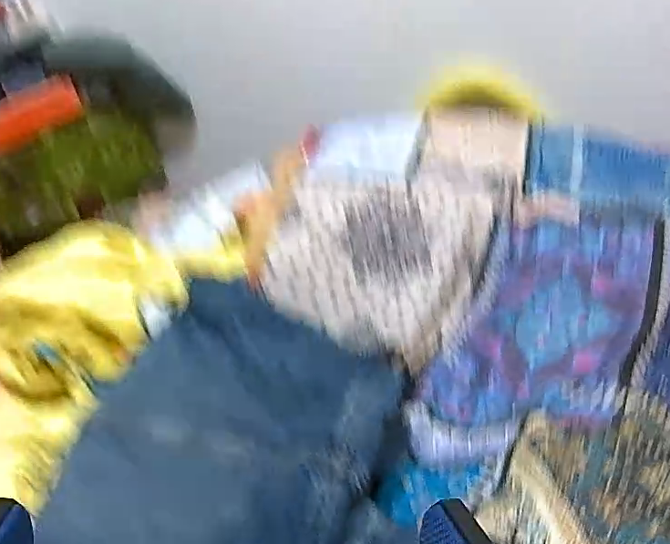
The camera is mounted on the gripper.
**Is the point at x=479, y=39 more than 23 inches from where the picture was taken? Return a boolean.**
True

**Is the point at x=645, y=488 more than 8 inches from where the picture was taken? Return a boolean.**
True

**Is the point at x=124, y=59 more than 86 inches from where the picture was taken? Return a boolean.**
False

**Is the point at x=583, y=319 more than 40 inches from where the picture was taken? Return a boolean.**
False

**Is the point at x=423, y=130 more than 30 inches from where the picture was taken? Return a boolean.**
False

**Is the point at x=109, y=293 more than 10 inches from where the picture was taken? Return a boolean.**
True

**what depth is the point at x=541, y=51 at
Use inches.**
About 49.0 inches.

